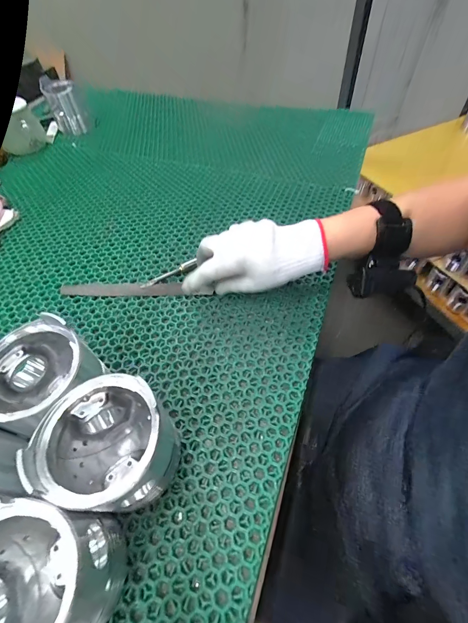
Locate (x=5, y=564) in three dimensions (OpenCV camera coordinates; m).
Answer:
(-0.150, 0.167, 0.193)

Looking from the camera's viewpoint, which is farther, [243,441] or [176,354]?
[176,354]

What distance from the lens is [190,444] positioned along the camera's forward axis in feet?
0.89

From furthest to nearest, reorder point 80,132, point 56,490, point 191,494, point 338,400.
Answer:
point 80,132 > point 338,400 > point 191,494 > point 56,490

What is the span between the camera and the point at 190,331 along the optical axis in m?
0.34

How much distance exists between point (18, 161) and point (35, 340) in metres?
0.52

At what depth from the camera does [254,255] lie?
32.4 centimetres

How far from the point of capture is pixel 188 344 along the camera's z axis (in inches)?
13.08

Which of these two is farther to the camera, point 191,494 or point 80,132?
point 80,132

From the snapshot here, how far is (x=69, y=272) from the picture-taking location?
404mm

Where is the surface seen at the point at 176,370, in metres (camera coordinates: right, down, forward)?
(-0.062, 0.064, 0.314)

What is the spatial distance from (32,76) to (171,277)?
0.75 metres

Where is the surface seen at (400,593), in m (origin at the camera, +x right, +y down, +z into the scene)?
(0.153, 0.260, 0.268)

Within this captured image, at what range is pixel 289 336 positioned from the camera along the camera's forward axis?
0.34 meters

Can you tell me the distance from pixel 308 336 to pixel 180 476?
0.632 feet

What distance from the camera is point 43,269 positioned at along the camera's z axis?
40.9 cm

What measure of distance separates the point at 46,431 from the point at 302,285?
30.2 cm

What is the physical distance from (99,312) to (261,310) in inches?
7.95

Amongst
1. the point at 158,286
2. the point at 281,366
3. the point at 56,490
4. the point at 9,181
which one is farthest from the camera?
the point at 9,181

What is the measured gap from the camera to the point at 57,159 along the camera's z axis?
59.7 cm

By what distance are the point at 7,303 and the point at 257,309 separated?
321 millimetres

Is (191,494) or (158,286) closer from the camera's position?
(191,494)

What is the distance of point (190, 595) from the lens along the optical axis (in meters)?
0.21
